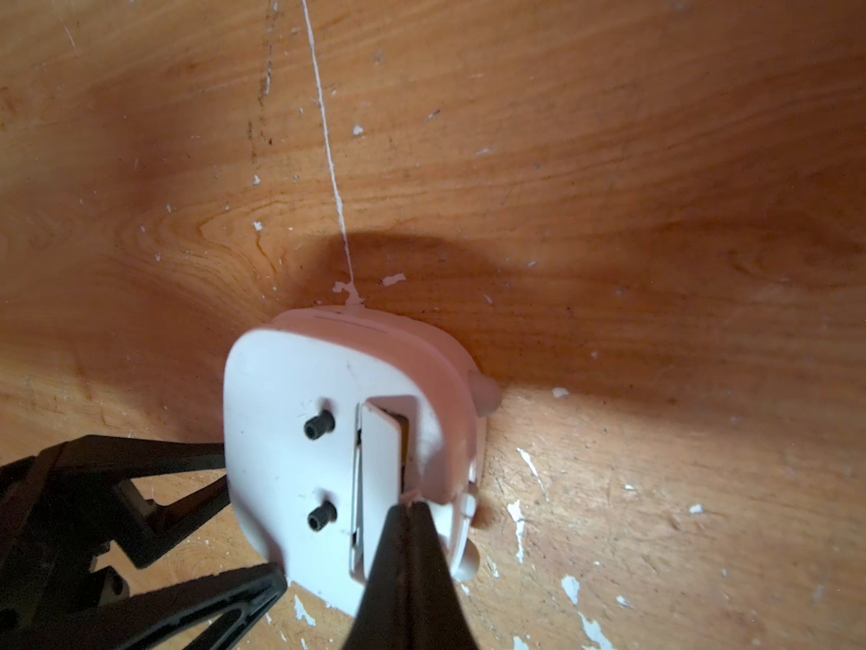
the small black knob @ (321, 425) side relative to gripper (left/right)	left
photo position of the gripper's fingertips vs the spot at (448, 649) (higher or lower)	higher
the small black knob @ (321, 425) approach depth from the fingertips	19 mm
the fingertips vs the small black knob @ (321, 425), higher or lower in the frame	lower
